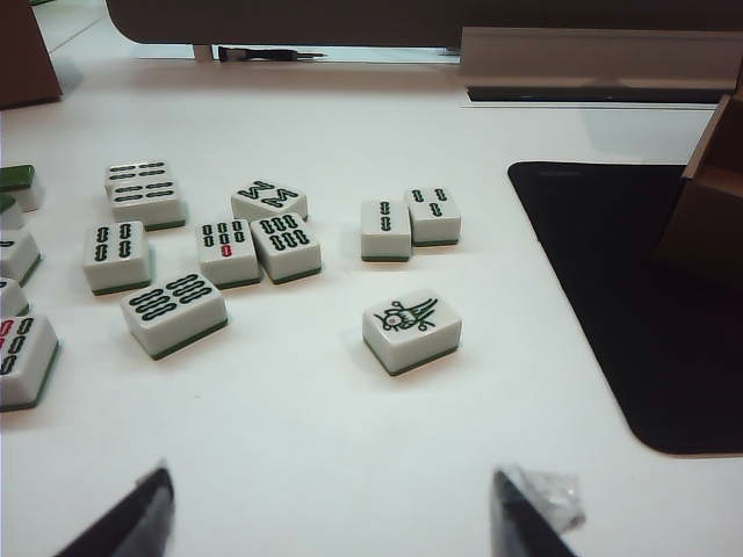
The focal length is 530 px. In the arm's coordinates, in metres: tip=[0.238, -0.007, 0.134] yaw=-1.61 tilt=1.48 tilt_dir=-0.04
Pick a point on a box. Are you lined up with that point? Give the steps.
Box: at (708, 197)
Spot straight below the gripper: below the picture
Error right in the picture ~ 0.197 m
Error up in the picture ~ 0.228 m
Picture right, in the arm's axes = (cos(yaw), sin(yaw)) = (cos(-1.61), sin(-1.61)) = (-0.039, -0.999)
Picture up, in the arm's axes = (-sin(yaw), cos(yaw)) = (0.999, -0.039)
Move = error right * picture right + error up * picture up = 0.197 * (-0.039, -0.999) + 0.228 * (0.999, -0.039) = (0.220, -0.206) m
Target = tip + move = (0.238, -0.007) + (0.220, -0.206) = (0.458, -0.213) m
Length of the move = sqrt(0.220**2 + (-0.206)**2) = 0.301 m
Lined up (within 0.02 m)? 0.301 >= 0.02, so no
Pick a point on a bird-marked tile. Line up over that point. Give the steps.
Bird-marked tile: at (412, 331)
Spot straight below the gripper: below the picture
Error right in the picture ~ 0.023 m
Error up in the picture ~ 0.148 m
Picture right, in the arm's axes = (cos(yaw), sin(yaw)) = (cos(-1.61), sin(-1.61)) = (-0.039, -0.999)
Picture up, in the arm's axes = (-sin(yaw), cos(yaw)) = (0.999, -0.039)
Move = error right * picture right + error up * picture up = 0.023 * (-0.039, -0.999) + 0.148 * (0.999, -0.039) = (0.147, -0.029) m
Target = tip + move = (0.238, -0.007) + (0.147, -0.029) = (0.385, -0.036) m
Length of the move = sqrt(0.147**2 + (-0.029)**2) = 0.150 m
Already lined up (within 0.02 m)? 0.150 >= 0.02, so no
